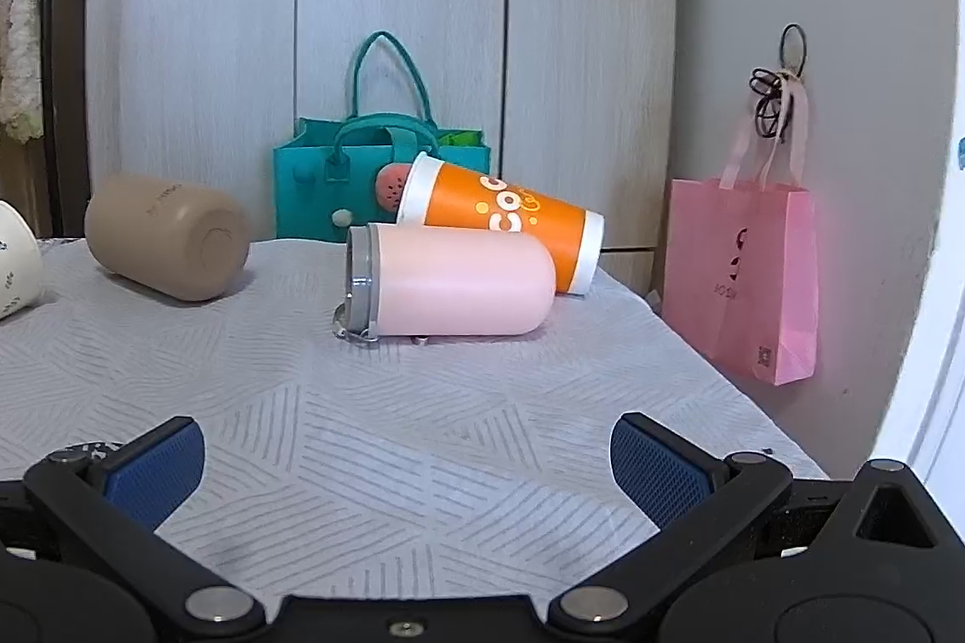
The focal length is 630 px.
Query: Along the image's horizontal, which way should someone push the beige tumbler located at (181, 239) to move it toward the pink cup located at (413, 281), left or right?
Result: right
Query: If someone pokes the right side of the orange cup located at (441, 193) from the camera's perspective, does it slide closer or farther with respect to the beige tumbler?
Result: closer
